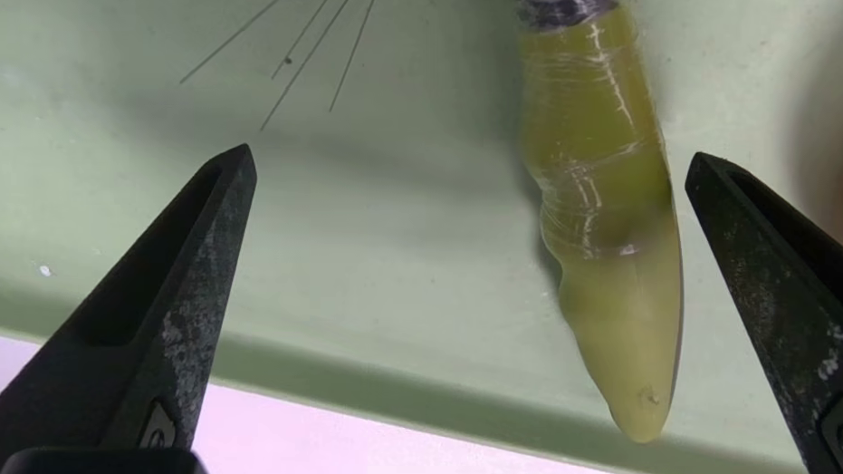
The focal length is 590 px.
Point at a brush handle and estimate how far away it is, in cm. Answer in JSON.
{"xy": [592, 145], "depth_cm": 11.4}
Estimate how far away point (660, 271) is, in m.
0.127
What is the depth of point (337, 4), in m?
0.132
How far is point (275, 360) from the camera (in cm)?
16.6
